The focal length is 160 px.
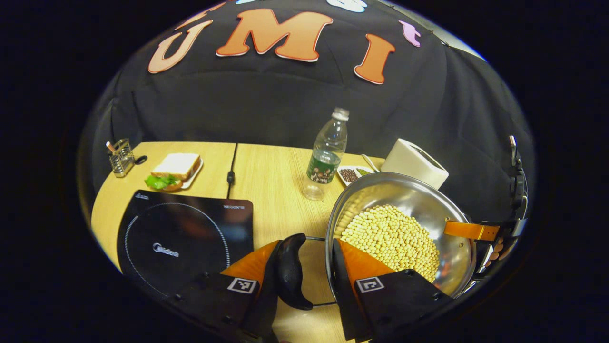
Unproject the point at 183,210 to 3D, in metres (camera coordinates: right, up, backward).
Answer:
(-0.214, -0.076, -0.201)

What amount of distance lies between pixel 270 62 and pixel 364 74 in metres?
0.343

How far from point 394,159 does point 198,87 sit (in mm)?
763

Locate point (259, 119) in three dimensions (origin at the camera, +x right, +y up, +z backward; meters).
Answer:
(-0.155, 0.215, -0.487)

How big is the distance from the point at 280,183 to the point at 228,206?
0.595 ft

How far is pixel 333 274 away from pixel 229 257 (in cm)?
15.7

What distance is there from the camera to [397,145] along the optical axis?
0.496 meters

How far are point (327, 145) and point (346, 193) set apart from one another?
0.149 m

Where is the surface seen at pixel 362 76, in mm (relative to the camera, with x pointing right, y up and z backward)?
(224, 414, -434)

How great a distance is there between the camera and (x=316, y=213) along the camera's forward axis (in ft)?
1.139

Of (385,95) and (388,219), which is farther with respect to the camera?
(385,95)

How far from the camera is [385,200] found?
0.747 ft

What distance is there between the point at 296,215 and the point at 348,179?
0.224 m

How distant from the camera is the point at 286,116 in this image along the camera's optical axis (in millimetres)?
509

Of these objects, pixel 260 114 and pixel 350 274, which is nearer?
pixel 350 274

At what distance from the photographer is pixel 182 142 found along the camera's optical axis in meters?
0.443

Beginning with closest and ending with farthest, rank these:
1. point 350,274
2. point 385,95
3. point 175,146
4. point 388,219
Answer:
1. point 350,274
2. point 388,219
3. point 175,146
4. point 385,95

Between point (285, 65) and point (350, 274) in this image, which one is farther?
point (285, 65)

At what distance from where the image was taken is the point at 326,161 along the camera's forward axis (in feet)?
1.004

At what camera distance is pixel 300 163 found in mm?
522

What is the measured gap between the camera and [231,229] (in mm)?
208

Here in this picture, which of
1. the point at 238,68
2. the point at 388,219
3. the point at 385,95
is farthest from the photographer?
the point at 385,95

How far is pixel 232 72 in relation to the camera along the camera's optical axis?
0.331 m
